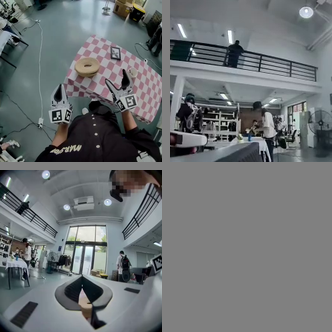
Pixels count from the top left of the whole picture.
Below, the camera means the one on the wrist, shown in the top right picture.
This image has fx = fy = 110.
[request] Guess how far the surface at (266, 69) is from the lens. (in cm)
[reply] Approximately 468.2 cm
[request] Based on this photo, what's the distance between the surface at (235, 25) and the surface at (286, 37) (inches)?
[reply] Approximately 94.6 in
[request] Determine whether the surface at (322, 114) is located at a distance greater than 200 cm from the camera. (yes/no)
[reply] Yes
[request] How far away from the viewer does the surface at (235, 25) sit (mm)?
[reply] Approximately 5349 mm
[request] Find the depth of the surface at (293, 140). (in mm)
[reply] Approximately 4869 mm
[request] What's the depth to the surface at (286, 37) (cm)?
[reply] Approximately 516.6 cm
